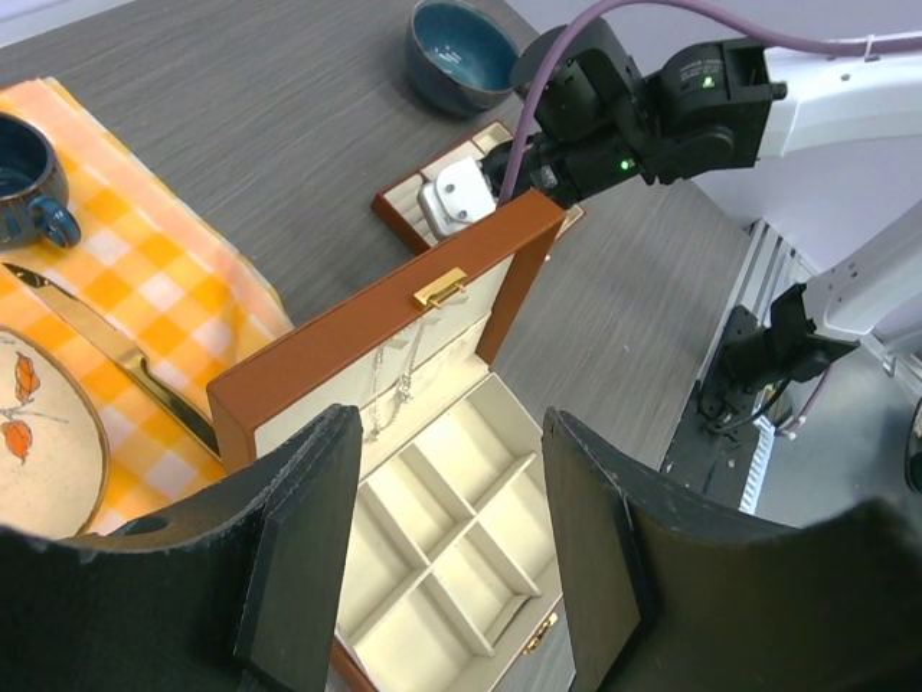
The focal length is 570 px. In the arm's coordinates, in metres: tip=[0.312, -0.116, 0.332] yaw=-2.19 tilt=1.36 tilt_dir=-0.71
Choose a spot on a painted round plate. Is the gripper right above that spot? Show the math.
Painted round plate: pixel (52, 436)
Going straight down, the gripper lands at: (282, 552)
Offset right in the image ≈ -0.157 m
Offset up in the image ≈ 0.064 m
Image right, in the arm's axes = (cos(yaw), sin(yaw)) = (cos(-2.19), sin(-2.19)) = (-0.580, -0.814)
Image up, in the arm's axes = (-sin(yaw), cos(yaw)) = (0.814, -0.580)
Move = offset right * image right + offset up * image up = -0.157 * (-0.580, -0.814) + 0.064 * (0.814, -0.580) = (0.143, 0.091) m
Goal = tip + move = (0.312, -0.116) + (0.143, 0.091) = (0.455, -0.025) m
Length of the move = sqrt(0.143^2 + 0.091^2) = 0.169 m
Lined up (within 0.02 m)? 0.169 >= 0.02, so no
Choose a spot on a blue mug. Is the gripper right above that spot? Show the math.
Blue mug: pixel (23, 222)
Going straight down, the gripper lands at: (282, 552)
Offset right in the image ≈ -0.205 m
Offset up in the image ≈ 0.199 m
Image right, in the arm's axes = (cos(yaw), sin(yaw)) = (cos(-2.19), sin(-2.19)) = (-0.580, -0.814)
Image up, in the arm's axes = (-sin(yaw), cos(yaw)) = (0.814, -0.580)
Move = offset right * image right + offset up * image up = -0.205 * (-0.580, -0.814) + 0.199 * (0.814, -0.580) = (0.281, 0.051) m
Goal = tip + move = (0.312, -0.116) + (0.281, 0.051) = (0.593, -0.065) m
Length of the move = sqrt(0.281^2 + 0.051^2) = 0.286 m
Lined up (within 0.02 m)? 0.286 >= 0.02, so no
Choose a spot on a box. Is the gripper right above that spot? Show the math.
Box: pixel (453, 580)
Going straight down, the gripper lands at: (282, 552)
Offset right in the image ≈ 0.134 m
Offset up in the image ≈ -0.014 m
Image right, in the arm's axes = (cos(yaw), sin(yaw)) = (cos(-2.19), sin(-2.19)) = (-0.580, -0.814)
Image up, in the arm's axes = (-sin(yaw), cos(yaw)) = (0.814, -0.580)
Move = offset right * image right + offset up * image up = 0.134 * (-0.580, -0.814) + (-0.014) * (0.814, -0.580) = (-0.089, -0.101) m
Goal = tip + move = (0.312, -0.116) + (-0.089, -0.101) = (0.223, -0.217) m
Length of the move = sqrt((-0.089)^2 + (-0.101)^2) = 0.135 m
Lined up (within 0.02 m)? 0.135 >= 0.02, so no
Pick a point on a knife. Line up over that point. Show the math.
Knife: pixel (120, 349)
Going straight down, the gripper lands at: (282, 552)
Offset right in the image ≈ -0.135 m
Offset up in the image ≈ 0.134 m
Image right, in the arm's axes = (cos(yaw), sin(yaw)) = (cos(-2.19), sin(-2.19)) = (-0.580, -0.814)
Image up, in the arm's axes = (-sin(yaw), cos(yaw)) = (0.814, -0.580)
Move = offset right * image right + offset up * image up = -0.135 * (-0.580, -0.814) + 0.134 * (0.814, -0.580) = (0.187, 0.032) m
Goal = tip + move = (0.312, -0.116) + (0.187, 0.032) = (0.499, -0.084) m
Length of the move = sqrt(0.187^2 + 0.032^2) = 0.190 m
Lined up before moving (within 0.02 m)? 0.190 >= 0.02, so no
